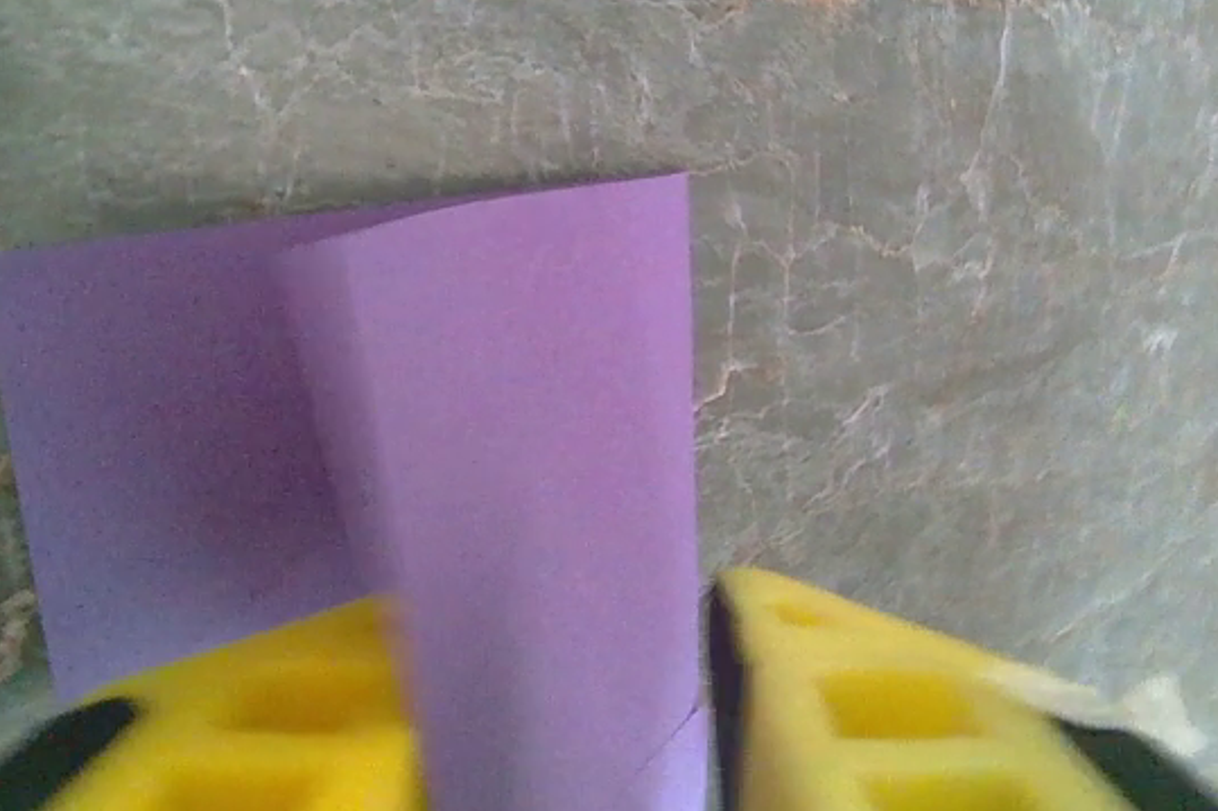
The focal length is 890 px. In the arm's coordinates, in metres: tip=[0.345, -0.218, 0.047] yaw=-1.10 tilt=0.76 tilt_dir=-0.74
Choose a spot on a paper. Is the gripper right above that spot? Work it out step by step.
Paper: at (276, 421)
Where the gripper would land: (464, 539)
Offset right in the image: about -0.020 m
Offset up in the image: about 0.019 m
Image right, in the arm's axes = (cos(yaw), sin(yaw)) = (cos(-1.10), sin(-1.10)) = (0.454, -0.891)
Image up, in the arm's axes = (-sin(yaw), cos(yaw)) = (0.891, 0.454)
Move = offset right * image right + offset up * image up = -0.020 * (0.454, -0.891) + 0.019 * (0.891, 0.454) = (0.008, 0.026) m
Target = tip + move = (0.345, -0.218) + (0.008, 0.026) = (0.353, -0.192) m
Distance to move = sqrt(0.008^2 + 0.026^2) = 0.027 m
Lined up (within 0.02 m)? 0.027 >= 0.02, so no
